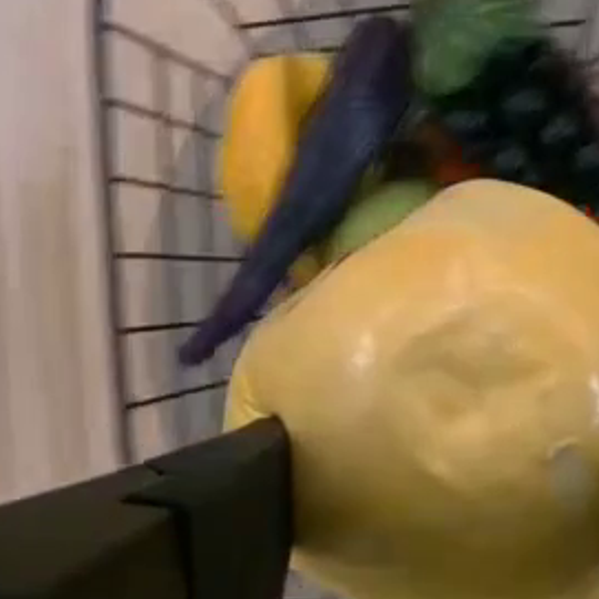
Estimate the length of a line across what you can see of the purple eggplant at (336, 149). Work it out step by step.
Real span ≈ 14.5 cm
Edge pixels: (239, 333), (403, 25)
Span in pixels = √((403 - 239)² + (333 - 25)²) = 349 px
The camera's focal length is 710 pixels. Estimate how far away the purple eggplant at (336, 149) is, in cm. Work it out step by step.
Distance = focal length × real span / span in pixels = 710 × 14.5 / 349 = 29.5 cm
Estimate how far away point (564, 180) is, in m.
0.281
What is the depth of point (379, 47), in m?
0.292
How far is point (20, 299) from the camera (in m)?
0.427
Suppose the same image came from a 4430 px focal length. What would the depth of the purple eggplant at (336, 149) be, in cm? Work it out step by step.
Distance = focal length × real span / span in pixels = 4430 × 14.5 / 349 = 184.1 cm
